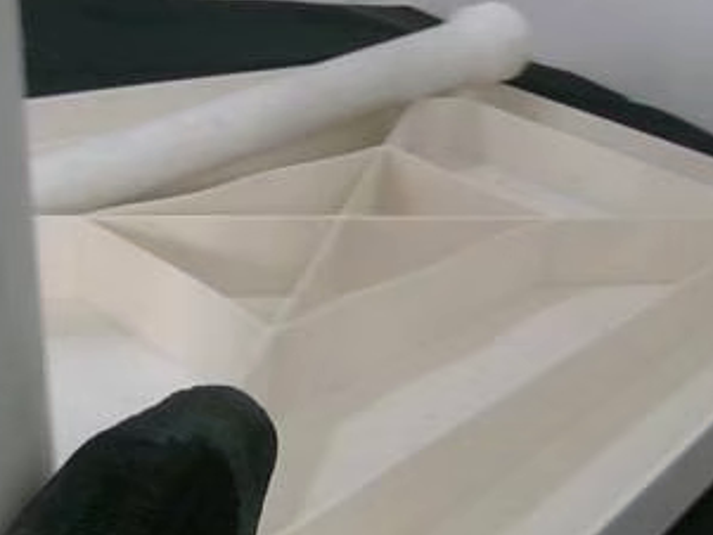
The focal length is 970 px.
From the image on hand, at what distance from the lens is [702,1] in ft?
2.587

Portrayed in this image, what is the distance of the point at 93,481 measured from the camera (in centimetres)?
7.6

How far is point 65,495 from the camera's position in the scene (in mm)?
75

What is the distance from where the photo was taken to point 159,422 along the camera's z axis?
84 millimetres

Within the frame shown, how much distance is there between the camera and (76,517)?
0.073 metres
